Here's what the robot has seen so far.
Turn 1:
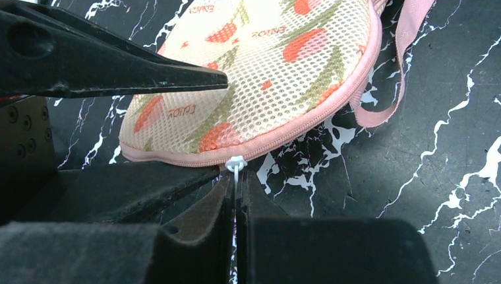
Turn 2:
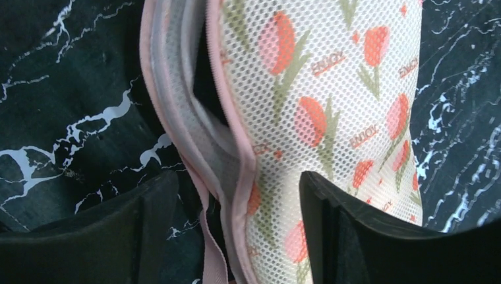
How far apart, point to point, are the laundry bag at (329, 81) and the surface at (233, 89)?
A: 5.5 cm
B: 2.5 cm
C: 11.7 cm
A
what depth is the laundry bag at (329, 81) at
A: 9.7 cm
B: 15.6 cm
B
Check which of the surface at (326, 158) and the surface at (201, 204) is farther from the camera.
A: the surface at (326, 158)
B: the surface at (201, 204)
B
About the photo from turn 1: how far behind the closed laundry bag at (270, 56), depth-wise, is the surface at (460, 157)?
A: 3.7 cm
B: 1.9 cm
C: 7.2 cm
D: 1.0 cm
A
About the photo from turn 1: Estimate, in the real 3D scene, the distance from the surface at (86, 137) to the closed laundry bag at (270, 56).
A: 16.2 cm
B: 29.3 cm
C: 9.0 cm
B
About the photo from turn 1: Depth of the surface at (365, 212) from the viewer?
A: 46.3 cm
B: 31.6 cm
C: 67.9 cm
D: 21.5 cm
D
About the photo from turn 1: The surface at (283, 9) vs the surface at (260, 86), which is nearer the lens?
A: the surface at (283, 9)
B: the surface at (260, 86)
B
